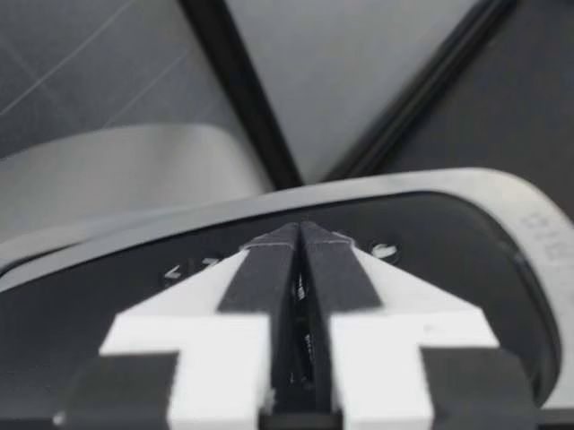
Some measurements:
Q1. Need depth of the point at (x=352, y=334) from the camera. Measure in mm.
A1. 64 millimetres.

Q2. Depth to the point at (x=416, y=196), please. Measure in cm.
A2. 18.9 centimetres.

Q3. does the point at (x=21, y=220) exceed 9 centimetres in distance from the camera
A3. Yep.

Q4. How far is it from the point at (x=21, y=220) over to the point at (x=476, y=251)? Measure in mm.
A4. 162 millimetres.

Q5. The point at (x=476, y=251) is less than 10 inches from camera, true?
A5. Yep.

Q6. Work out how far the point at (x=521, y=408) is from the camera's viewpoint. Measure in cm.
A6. 5.4 centimetres.

